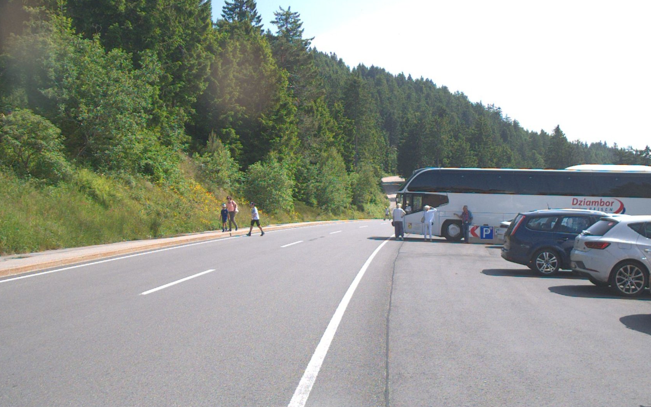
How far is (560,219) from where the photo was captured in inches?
581

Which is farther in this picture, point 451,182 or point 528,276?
point 451,182

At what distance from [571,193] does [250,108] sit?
3447cm

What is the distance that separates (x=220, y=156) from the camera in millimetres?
42668

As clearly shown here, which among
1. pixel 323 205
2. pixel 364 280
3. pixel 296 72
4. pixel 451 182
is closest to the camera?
pixel 364 280

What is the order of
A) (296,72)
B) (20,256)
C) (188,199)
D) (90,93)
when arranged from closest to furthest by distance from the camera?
(20,256) → (90,93) → (188,199) → (296,72)

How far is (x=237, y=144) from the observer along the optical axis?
2121 inches

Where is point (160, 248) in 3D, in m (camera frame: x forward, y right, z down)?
(20.87, -5.47, 1.42)

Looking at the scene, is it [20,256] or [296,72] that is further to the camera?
[296,72]

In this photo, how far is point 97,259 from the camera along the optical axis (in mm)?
16964

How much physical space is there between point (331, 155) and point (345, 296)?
2571 inches

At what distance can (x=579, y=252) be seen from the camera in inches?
472

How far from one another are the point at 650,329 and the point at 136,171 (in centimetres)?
2789

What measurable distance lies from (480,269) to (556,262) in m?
1.86

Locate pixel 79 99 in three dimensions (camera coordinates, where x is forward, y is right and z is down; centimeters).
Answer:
(2656, -1035, -416)

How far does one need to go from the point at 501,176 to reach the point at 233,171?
2642cm

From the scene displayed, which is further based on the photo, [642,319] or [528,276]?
[528,276]

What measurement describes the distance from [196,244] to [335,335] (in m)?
16.5

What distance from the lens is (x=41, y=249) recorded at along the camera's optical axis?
18702 millimetres

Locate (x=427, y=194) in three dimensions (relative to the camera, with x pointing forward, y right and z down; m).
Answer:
(30.28, 4.94, -0.39)

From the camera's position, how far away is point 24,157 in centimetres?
2344

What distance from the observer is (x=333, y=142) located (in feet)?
262

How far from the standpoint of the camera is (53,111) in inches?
1089
